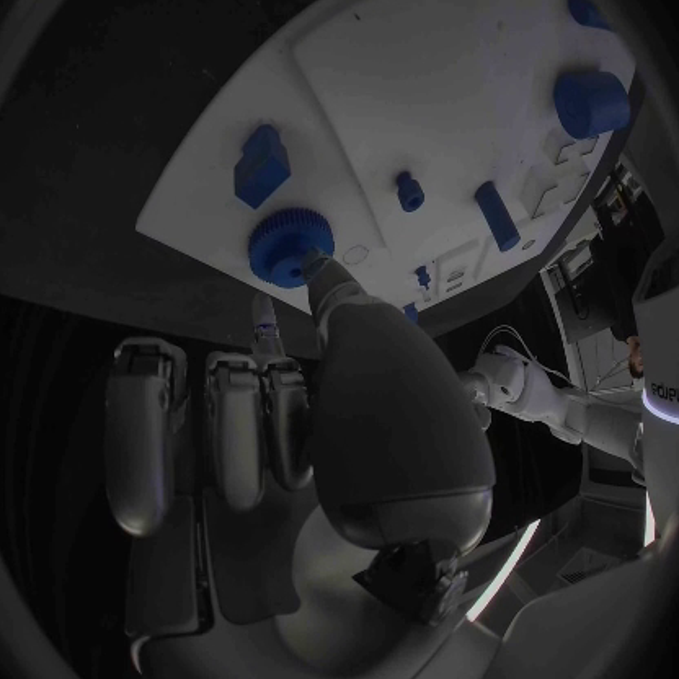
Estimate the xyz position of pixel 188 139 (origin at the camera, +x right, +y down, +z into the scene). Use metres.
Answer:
(-0.063, -0.069, 0.065)

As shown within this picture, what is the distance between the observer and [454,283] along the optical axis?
287 mm

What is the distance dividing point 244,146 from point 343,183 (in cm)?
5.8

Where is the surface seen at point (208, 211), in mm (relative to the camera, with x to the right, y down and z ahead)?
(-71, -57, 100)

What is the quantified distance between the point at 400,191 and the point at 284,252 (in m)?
0.07

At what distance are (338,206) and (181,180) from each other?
92mm

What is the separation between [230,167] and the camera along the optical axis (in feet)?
0.28

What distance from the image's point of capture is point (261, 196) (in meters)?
0.08

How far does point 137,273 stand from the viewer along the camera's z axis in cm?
11.9

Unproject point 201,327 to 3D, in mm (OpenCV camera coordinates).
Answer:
(-157, -10, 221)

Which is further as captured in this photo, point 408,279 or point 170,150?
point 408,279

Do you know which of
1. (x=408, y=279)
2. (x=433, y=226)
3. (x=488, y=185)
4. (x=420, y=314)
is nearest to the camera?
(x=488, y=185)

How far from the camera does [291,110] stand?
71 mm

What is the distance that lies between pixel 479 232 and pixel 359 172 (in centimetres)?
17.2

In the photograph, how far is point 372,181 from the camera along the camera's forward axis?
105mm

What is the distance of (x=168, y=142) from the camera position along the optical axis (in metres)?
0.07

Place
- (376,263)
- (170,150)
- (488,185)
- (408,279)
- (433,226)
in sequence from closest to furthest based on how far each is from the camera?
1. (170,150)
2. (488,185)
3. (433,226)
4. (376,263)
5. (408,279)

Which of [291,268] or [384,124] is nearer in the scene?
[384,124]

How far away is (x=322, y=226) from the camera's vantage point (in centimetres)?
12.9

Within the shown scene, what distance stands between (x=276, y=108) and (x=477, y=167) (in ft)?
0.39

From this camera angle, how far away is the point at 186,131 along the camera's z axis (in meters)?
0.07

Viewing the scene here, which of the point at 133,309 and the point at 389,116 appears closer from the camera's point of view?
the point at 389,116

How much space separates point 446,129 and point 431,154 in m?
0.01
